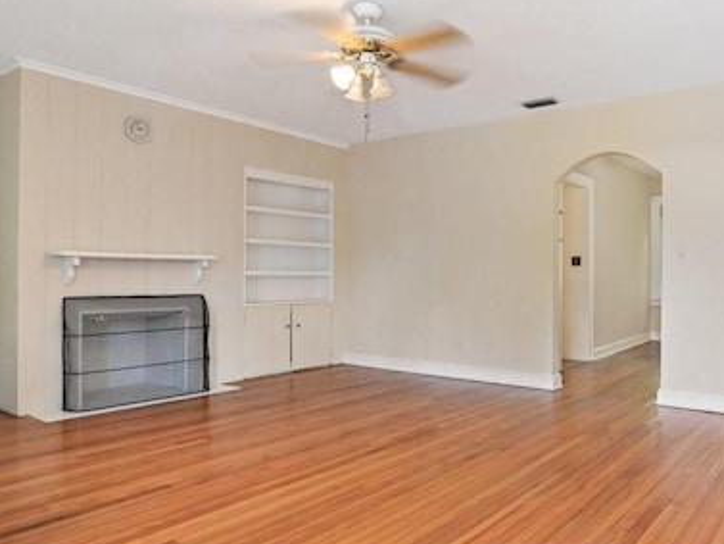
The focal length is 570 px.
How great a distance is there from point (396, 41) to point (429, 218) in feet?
9.10

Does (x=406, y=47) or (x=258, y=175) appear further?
(x=258, y=175)

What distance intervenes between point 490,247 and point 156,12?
3.60m

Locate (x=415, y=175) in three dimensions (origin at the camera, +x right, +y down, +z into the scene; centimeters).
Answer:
(65, -111, 659)

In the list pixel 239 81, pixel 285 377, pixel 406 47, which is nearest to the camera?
pixel 406 47

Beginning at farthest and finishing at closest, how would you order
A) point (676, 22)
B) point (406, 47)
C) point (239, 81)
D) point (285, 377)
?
point (285, 377) → point (239, 81) → point (406, 47) → point (676, 22)

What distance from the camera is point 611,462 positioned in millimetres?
3274

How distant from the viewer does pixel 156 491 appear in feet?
10.5

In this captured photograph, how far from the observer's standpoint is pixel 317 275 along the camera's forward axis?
7120 millimetres

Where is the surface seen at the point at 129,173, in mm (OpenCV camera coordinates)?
(-2020, -877, 5573)

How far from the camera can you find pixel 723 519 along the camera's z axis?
7.91ft

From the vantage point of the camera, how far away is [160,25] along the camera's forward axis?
13.2 feet

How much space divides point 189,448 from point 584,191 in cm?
555

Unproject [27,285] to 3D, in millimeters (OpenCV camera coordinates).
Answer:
(-2570, 107, 5042)

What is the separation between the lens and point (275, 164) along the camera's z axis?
6.62 metres

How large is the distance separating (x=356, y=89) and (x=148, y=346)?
3.38 m

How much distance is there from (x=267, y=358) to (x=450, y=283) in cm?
216

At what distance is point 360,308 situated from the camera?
7.16 meters

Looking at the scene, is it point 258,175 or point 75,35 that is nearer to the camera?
point 75,35

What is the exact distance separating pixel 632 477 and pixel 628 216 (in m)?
6.02

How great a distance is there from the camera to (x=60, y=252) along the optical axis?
512cm

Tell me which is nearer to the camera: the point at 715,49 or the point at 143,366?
the point at 715,49

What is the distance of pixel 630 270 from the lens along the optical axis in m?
8.20
